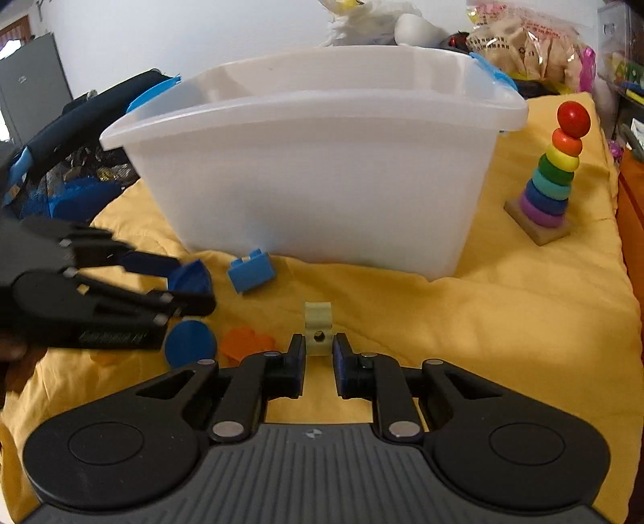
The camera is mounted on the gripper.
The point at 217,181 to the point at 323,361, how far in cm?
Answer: 13.4
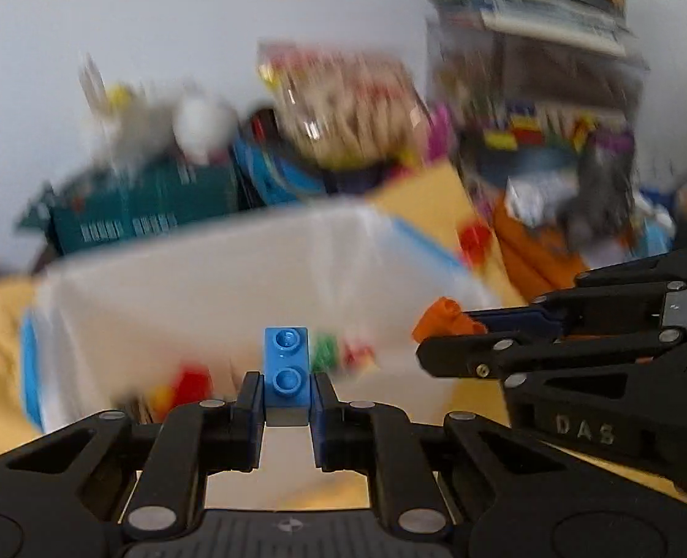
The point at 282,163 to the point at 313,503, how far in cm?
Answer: 41.0
